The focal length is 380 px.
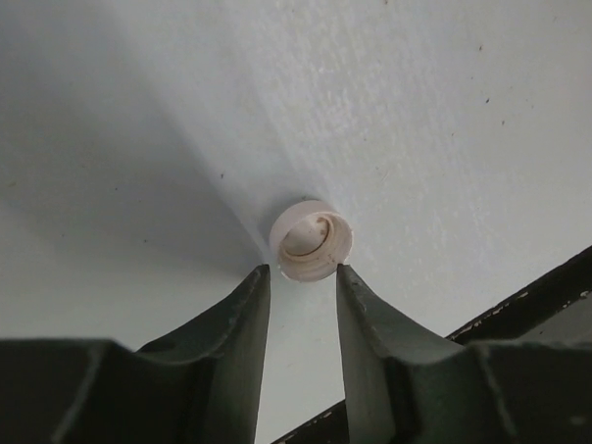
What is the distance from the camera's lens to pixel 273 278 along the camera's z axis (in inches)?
6.11

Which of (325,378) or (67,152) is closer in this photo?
(67,152)

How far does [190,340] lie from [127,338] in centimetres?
8.5

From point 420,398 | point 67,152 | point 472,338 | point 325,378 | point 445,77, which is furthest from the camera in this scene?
point 472,338

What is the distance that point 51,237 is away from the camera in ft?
0.407

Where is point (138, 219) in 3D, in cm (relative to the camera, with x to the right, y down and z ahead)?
(-5.3, -0.1, 12.9)

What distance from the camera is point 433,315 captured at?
7.60 inches

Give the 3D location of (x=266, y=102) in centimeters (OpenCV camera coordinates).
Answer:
(-1.0, -3.9, 12.5)

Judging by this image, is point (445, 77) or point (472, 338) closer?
point (445, 77)

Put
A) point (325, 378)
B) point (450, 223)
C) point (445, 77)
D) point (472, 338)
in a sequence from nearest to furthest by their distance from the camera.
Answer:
1. point (445, 77)
2. point (450, 223)
3. point (325, 378)
4. point (472, 338)

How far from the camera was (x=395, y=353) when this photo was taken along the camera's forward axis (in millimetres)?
65

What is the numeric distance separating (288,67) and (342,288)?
7.2 centimetres

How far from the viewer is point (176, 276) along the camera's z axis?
0.143 meters

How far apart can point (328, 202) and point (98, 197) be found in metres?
0.079

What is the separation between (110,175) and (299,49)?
0.071 meters

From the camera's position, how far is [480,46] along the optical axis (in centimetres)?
13.7

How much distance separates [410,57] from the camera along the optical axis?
0.132m

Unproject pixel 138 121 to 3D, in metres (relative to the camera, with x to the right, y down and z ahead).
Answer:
(-0.047, -0.030, 0.117)

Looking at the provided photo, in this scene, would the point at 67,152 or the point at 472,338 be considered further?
the point at 472,338

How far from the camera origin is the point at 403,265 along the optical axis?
0.172 metres

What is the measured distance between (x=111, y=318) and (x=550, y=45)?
7.74 inches

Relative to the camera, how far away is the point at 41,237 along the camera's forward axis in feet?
0.404

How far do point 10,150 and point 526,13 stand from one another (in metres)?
0.177
